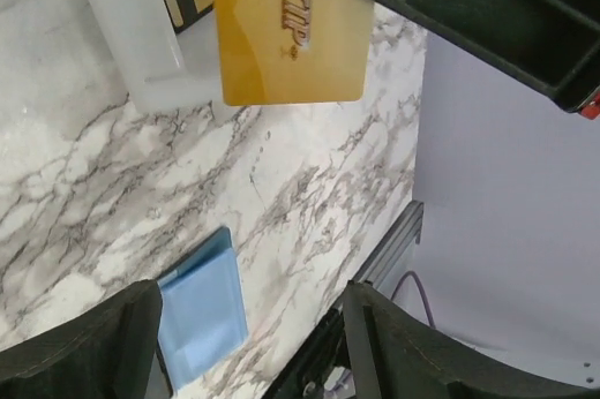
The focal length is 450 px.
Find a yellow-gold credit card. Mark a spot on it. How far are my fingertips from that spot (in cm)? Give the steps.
Where the fingertips would meet: at (250, 292), depth ≈ 14.9 cm
Yellow-gold credit card: at (294, 24), depth ≈ 15.4 cm
Forward = object depth - fingertip depth = 15.4 - 14.9 = 0.5 cm
Right of the fingertips ≈ 1.5 cm
Down from the fingertips ≈ -9.1 cm
Distance = √(forward² + right² + down²) = √(0.5² + 1.5² + (-9.1)²) = 9.2 cm
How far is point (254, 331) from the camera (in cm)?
43.0
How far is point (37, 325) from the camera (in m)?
0.233
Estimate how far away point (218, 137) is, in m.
0.309
